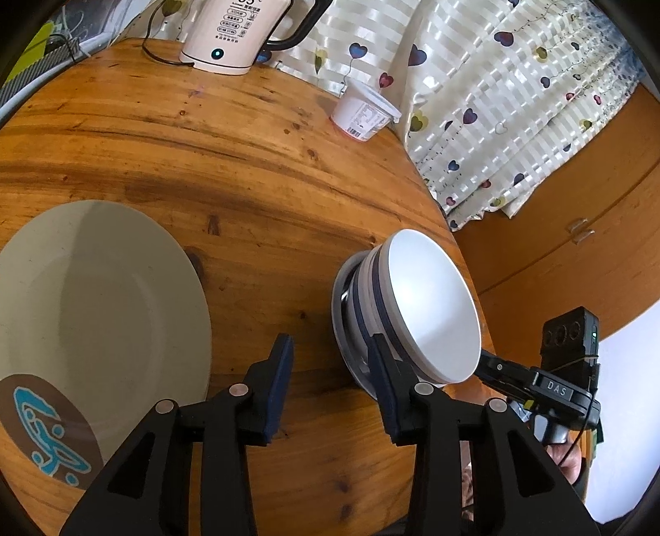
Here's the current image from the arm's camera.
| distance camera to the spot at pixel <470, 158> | 79 cm. |
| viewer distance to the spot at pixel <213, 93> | 25 cm. |
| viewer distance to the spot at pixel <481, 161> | 77 cm. |
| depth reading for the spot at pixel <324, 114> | 41 cm. |
